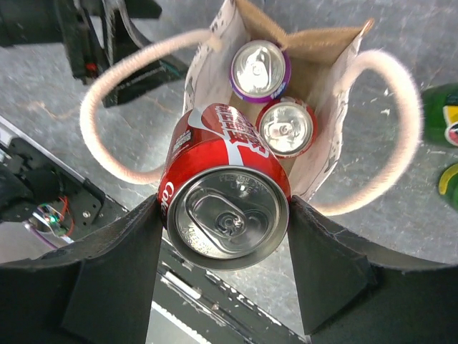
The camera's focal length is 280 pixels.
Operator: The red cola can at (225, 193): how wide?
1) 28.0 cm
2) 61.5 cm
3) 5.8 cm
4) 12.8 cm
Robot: 3)
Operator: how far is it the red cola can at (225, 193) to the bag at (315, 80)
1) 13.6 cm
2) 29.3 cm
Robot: 2)
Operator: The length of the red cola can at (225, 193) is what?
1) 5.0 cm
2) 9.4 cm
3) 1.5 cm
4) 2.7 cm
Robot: 2)
